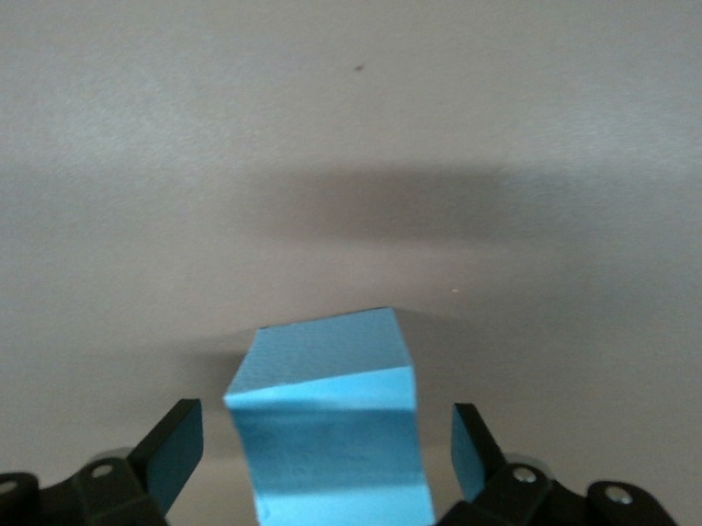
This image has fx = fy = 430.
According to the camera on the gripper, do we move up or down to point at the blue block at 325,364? up
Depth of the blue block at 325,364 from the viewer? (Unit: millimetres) 138 millimeters
